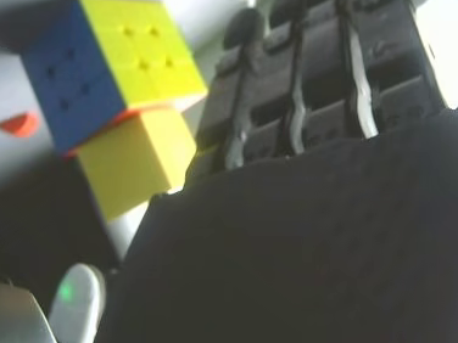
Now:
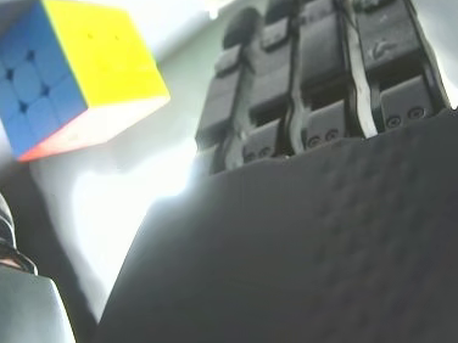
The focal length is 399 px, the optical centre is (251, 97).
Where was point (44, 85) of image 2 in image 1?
[83, 83]
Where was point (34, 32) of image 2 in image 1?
[72, 29]
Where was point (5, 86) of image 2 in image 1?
[46, 84]
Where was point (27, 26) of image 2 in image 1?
[66, 24]
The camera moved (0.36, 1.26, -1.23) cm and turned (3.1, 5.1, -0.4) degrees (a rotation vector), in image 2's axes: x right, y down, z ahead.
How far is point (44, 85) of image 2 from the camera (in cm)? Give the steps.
Match in image 1: (83, 83)
Lens distortion: small
Without the rotation = (83, 83) rotated by (-3.1, -5.1, 0.4) degrees = (40, 103)
Disparity in y = 103 - 85 = 18 px
Pixels from centre = 103 - 97 = 6 px
Depth = (focal length * move down - pixels from centre * move ahead) / disparity = (399 * 1.26 - 6 * (-1.23)) / 18 = (502.74 - (-7.38)) / 18 = 510.12 / 18 = 28.3 cm
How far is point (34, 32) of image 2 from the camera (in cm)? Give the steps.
Match in image 1: (72, 29)
Lens distortion: small
Without the rotation = (72, 29) rotated by (-3.1, -5.1, 0.4) degrees = (30, 47)
Disparity in y = 47 - 32 = 15 px
Pixels from centre = 47 - 97 = -50 px
Depth = (focal length * move down - pixels from centre * move ahead) / disparity = (399 * 1.26 - (-50) * (-1.23)) / 15 = (502.74 - 61.5) / 15 = 441.24 / 15 = 29.4 cm
